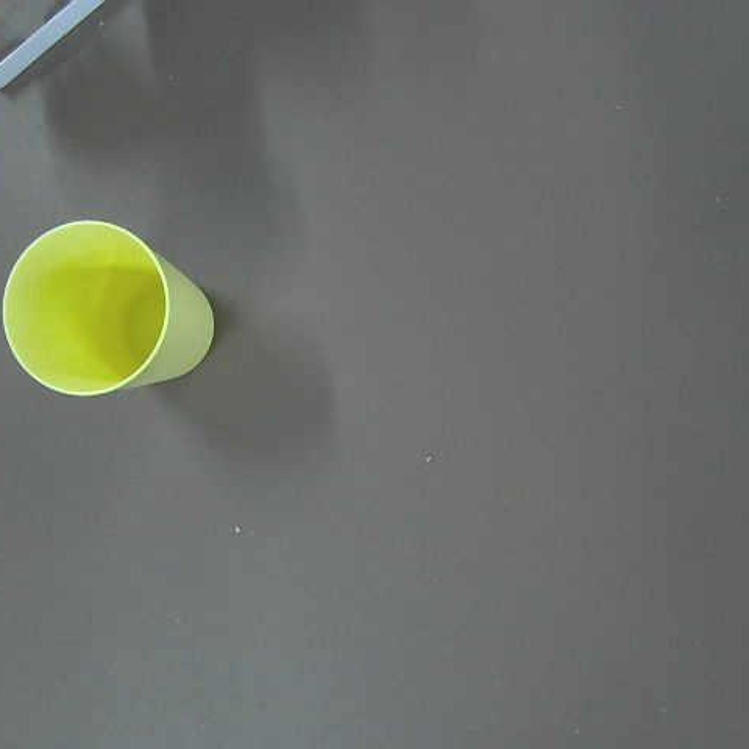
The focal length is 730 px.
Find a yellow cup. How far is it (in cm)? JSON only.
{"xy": [100, 315], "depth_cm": 36.8}
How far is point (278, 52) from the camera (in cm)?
38.7
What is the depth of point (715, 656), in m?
0.35
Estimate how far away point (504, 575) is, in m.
0.36
